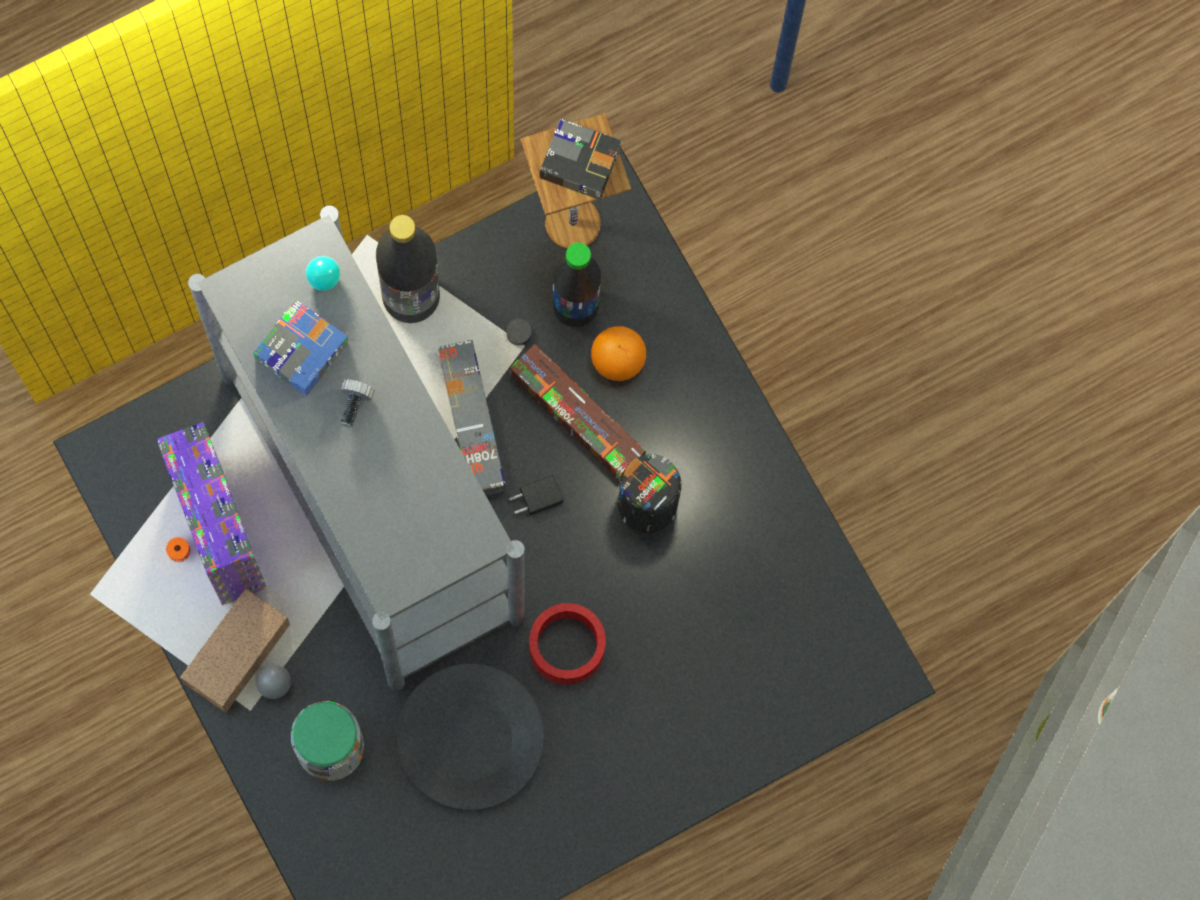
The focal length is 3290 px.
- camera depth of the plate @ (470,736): 416cm
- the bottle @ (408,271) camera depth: 408cm
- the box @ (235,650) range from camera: 413cm
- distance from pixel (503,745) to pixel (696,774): 25cm
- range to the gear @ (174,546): 419cm
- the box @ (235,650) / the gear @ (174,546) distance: 17cm
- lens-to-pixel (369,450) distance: 379cm
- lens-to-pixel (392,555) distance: 377cm
